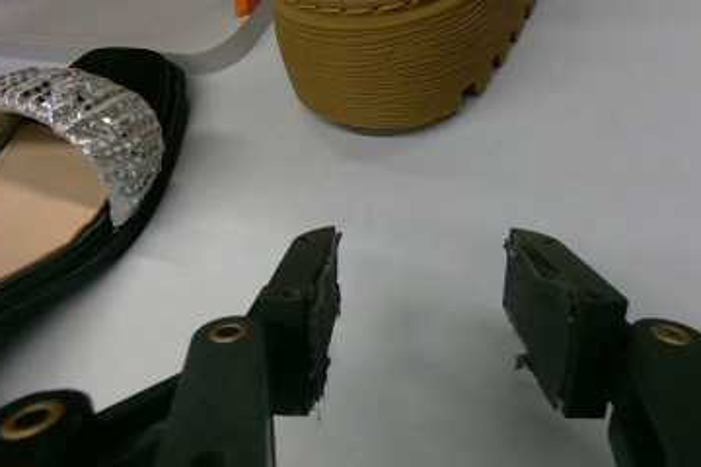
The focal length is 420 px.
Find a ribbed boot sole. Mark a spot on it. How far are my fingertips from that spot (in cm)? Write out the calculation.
Where the fingertips would meet: pixel (418, 257), depth ≈ 11.2 cm
Ribbed boot sole: pixel (386, 61), depth ≈ 13.6 cm
Ahead = object depth − fingertip depth = 13.6 − 11.2 = 2.4 cm
Right of the fingertips ≈ -0.8 cm
Down from the fingertips ≈ -6.2 cm
Total distance = √(ahead² + right² + down²) = √(2.4² + (-0.8)² + (-6.2)²) = 6.7 cm
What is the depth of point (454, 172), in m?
0.149
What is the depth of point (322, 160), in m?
0.165
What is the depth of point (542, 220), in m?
0.133
